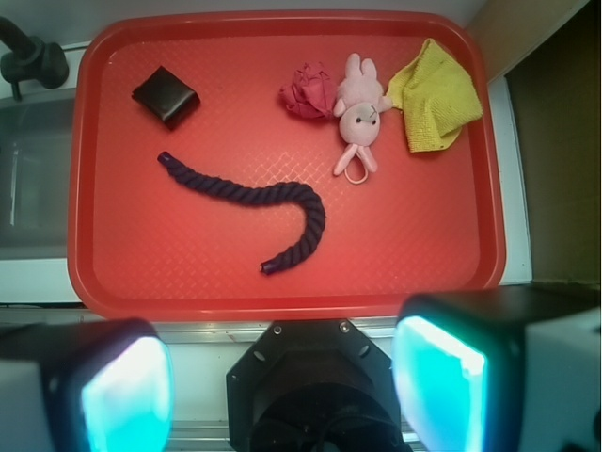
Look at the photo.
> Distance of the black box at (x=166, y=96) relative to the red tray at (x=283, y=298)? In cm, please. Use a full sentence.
The actual distance between the red tray at (x=283, y=298) and the black box at (x=166, y=96) is close to 22 cm.
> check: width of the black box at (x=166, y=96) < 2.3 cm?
No
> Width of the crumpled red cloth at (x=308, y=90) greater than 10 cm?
No
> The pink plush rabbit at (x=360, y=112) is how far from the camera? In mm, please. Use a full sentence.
The distance between the lens and the pink plush rabbit at (x=360, y=112) is 273 mm.
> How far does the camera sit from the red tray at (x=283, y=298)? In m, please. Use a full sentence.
From where the picture was taken, the red tray at (x=283, y=298) is about 0.29 m away.
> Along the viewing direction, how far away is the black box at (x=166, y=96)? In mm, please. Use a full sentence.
Looking through the camera, the black box at (x=166, y=96) is about 283 mm away.
